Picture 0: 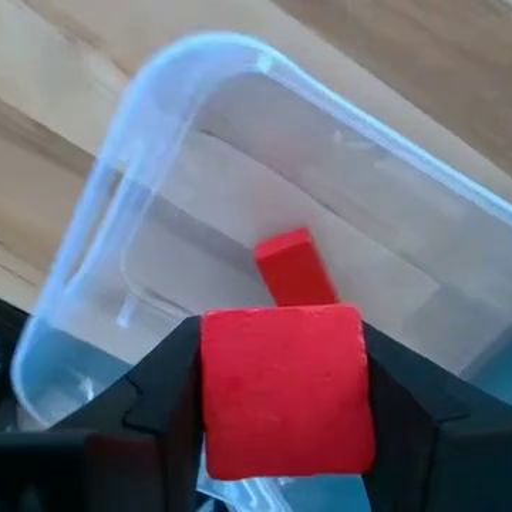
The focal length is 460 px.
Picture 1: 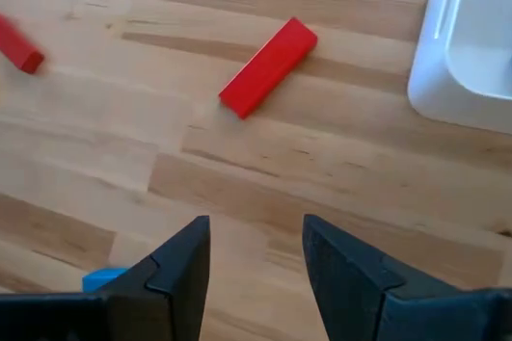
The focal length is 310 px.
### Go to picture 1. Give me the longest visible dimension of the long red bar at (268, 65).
3.6 in

